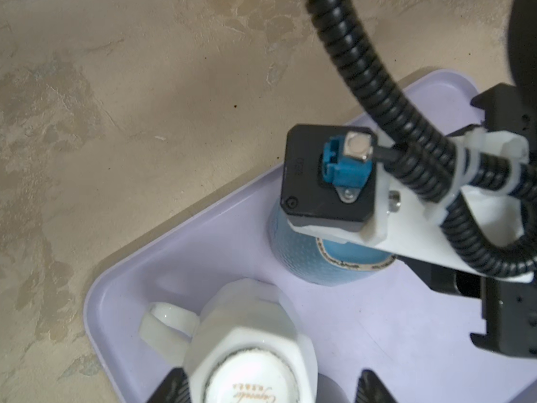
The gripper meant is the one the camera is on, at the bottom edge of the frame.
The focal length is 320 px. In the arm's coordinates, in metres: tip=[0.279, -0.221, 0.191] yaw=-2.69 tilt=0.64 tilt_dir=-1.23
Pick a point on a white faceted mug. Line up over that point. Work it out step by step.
White faceted mug: at (244, 353)
Where the gripper would land: (268, 341)
Error right in the picture ≈ -0.012 m
Error up in the picture ≈ -0.004 m
Picture right, in the arm's axes = (cos(yaw), sin(yaw)) = (cos(-2.69), sin(-2.69)) = (-0.900, -0.436)
Picture up, in the arm's axes = (-sin(yaw), cos(yaw)) = (0.436, -0.900)
Move = error right * picture right + error up * picture up = -0.012 * (-0.900, -0.436) + (-0.004) * (0.436, -0.900) = (0.009, 0.009) m
New position = tip + move = (0.279, -0.221) + (0.009, 0.009) = (0.288, -0.212) m
Length of the move = sqrt(0.009^2 + 0.009^2) = 0.013 m
Already lined up (within 0.02 m)? 0.013 < 0.02, so yes
